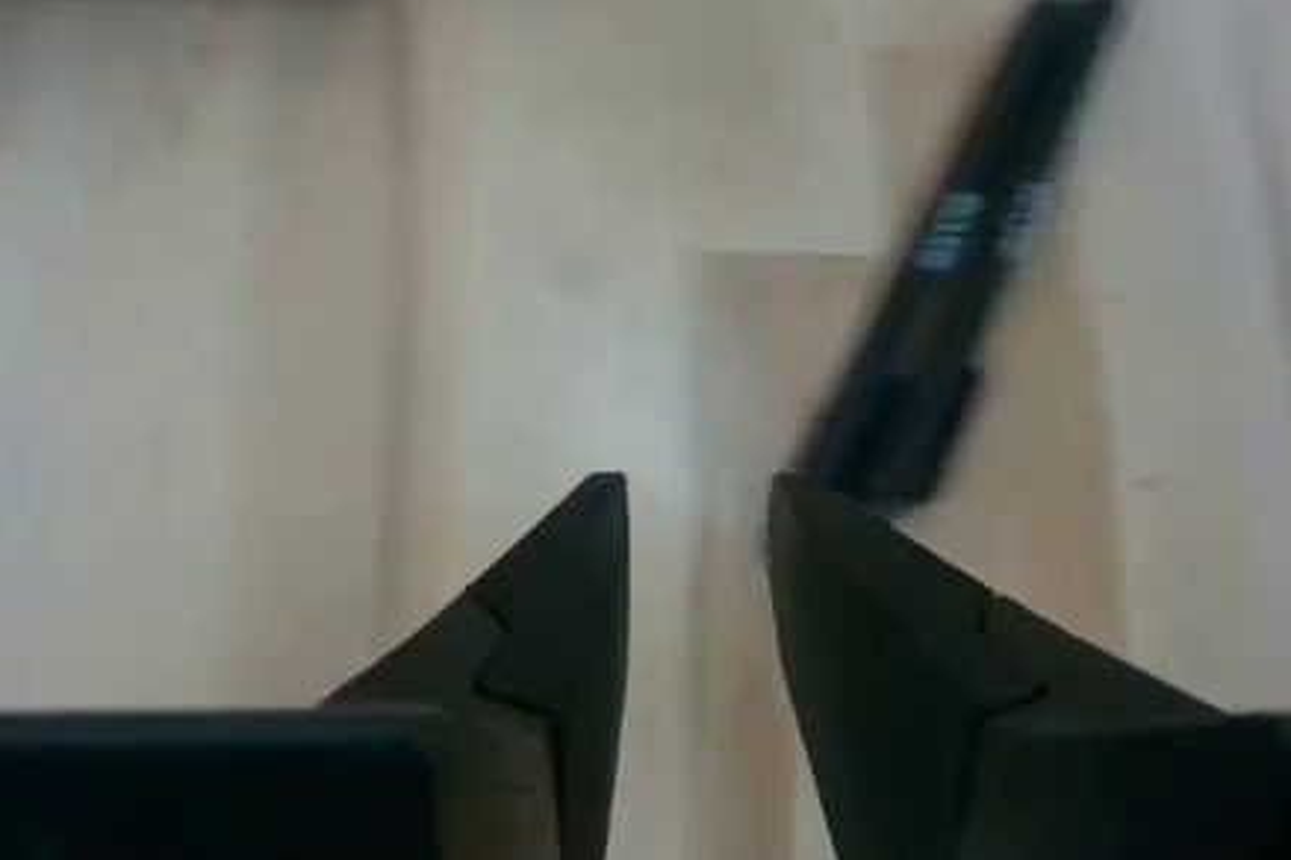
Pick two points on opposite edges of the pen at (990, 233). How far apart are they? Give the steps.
Physical span ~ 2.3 cm
Endpoints: (927, 202), (1027, 252)
Apparent span = sqrt((1027 - 927)**2 + (252 - 202)**2) = 112 px
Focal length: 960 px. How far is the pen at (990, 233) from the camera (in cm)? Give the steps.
Distance = focal length * physical span / apparent span = 960 * 2.3 / 112 = 19.7 cm
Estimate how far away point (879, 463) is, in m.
0.18
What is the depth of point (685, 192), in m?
0.20
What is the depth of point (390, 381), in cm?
18.3
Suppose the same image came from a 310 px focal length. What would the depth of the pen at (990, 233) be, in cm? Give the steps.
Distance = focal length * physical span / apparent span = 310 * 2.3 / 112 = 6.4 cm
